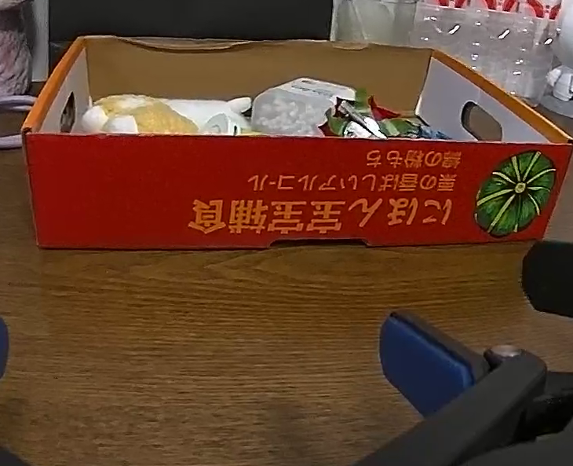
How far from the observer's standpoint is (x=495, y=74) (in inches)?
24.61

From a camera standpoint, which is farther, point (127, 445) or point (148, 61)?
point (148, 61)

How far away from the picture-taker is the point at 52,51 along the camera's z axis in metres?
0.468

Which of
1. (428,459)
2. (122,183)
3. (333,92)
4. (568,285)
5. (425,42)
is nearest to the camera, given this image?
(428,459)

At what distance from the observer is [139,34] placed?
479mm

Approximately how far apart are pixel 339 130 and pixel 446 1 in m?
0.262

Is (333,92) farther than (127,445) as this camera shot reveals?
Yes

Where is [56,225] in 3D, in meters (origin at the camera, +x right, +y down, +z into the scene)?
(-0.124, -0.003, 0.301)

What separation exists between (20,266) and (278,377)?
0.497 feet

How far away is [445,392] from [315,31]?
436 millimetres

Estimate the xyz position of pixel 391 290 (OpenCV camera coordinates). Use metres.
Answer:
(0.057, 0.031, 0.314)

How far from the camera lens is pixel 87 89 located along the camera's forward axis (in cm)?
47.7

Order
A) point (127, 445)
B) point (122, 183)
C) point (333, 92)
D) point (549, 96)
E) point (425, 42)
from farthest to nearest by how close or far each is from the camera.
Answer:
1. point (549, 96)
2. point (425, 42)
3. point (333, 92)
4. point (122, 183)
5. point (127, 445)

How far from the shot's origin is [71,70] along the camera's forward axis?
391 mm

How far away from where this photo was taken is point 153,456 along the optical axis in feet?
0.673

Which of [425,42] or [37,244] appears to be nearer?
[37,244]

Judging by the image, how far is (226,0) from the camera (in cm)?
47.8

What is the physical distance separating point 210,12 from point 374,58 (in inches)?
6.08

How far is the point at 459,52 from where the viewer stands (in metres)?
0.601

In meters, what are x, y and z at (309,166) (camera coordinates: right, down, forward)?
(0.012, -0.034, 0.308)

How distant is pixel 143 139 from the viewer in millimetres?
281

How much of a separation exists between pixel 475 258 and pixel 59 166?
24.6 centimetres

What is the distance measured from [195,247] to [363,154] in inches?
4.14
